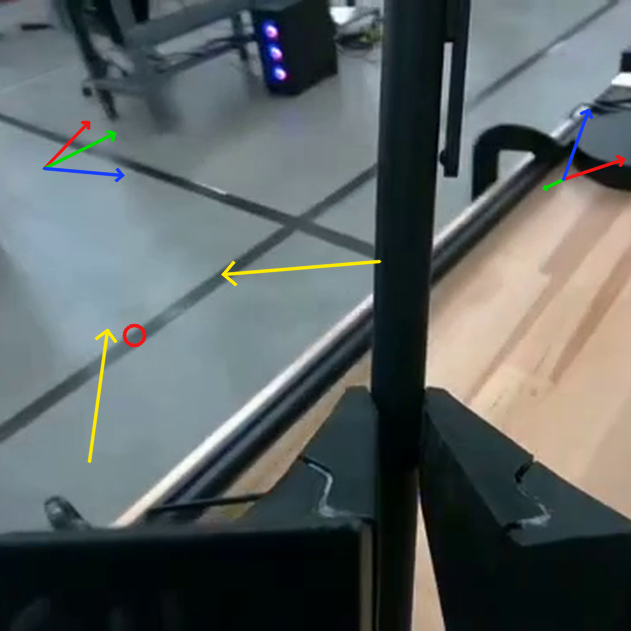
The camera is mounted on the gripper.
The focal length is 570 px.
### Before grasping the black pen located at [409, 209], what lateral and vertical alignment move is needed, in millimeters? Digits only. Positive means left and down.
+3, -41

